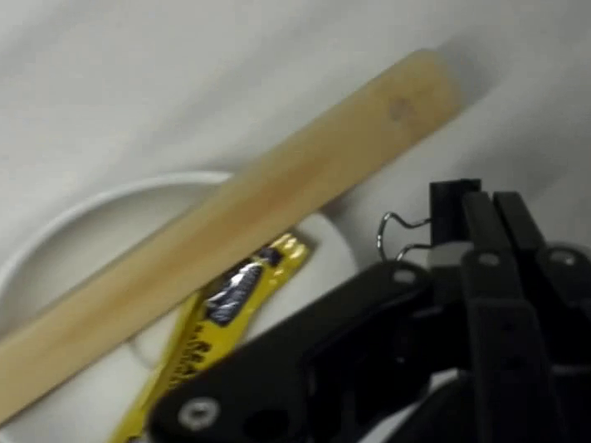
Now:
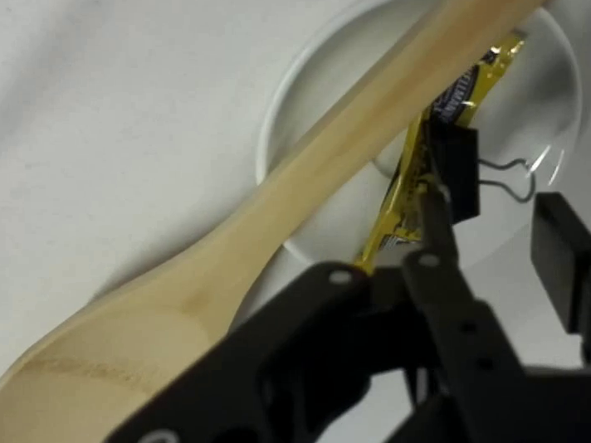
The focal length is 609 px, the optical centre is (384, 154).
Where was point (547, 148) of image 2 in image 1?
hidden
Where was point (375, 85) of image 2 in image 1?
[122, 269]
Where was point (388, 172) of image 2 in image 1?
[147, 363]
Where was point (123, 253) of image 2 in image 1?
out of view
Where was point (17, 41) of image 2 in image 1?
out of view
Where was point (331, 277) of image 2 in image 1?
on the gripper
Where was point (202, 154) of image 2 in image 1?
out of view
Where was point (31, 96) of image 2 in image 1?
out of view
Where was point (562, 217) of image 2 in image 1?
on the gripper
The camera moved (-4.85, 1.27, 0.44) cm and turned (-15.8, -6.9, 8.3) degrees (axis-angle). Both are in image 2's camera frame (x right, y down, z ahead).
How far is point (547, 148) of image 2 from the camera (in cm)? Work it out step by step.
In image 1: hidden, so can't triangulate
Estimated depth: about 23.5 cm
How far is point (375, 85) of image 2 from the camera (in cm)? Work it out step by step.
In image 1: (122, 269)
Lens distortion: small
Without the rotation = (122, 269) rotated by (15.8, 6.9, -8.3) degrees = (216, 128)
Shift in x = 216 - 375 = -159 px
Pixels from centre = 216 - 384 = -168 px
Depth = (focal length * move right - pixels from centre * move ahead) / shift = (609 * (-4.85) - (-168) * 0.44) / (-159) = (-2953.65 - (-73.92)) / (-159) = -2879.73 / (-159) = 18.1 cm
